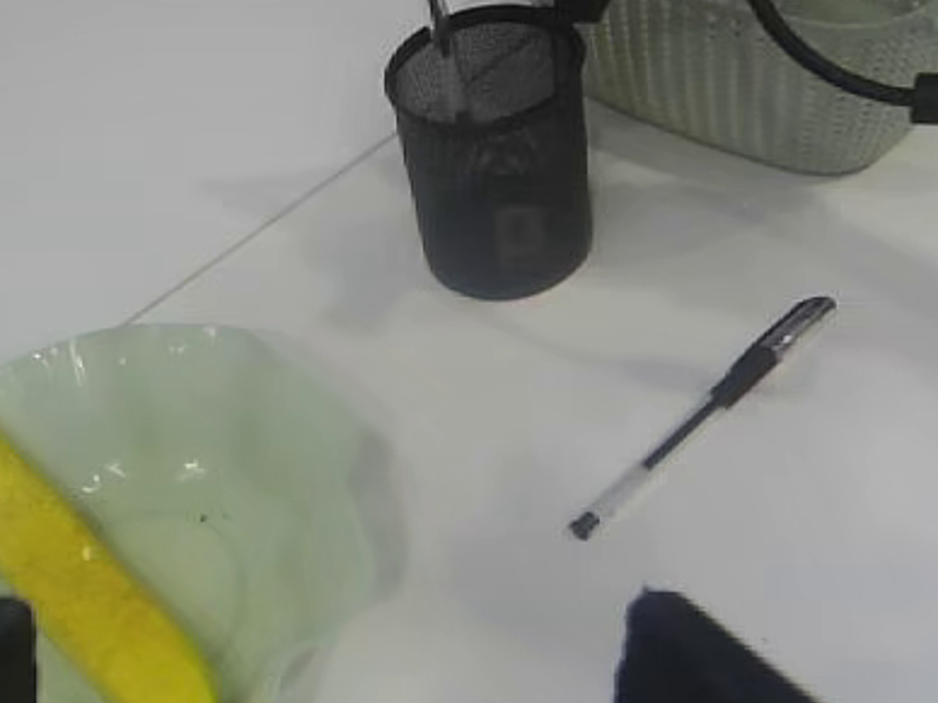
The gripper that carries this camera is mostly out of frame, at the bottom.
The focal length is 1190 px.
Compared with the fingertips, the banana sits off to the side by 8.1 cm left.
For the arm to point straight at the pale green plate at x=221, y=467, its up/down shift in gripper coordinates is 15.1 cm down.
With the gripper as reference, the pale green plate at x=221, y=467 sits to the left.
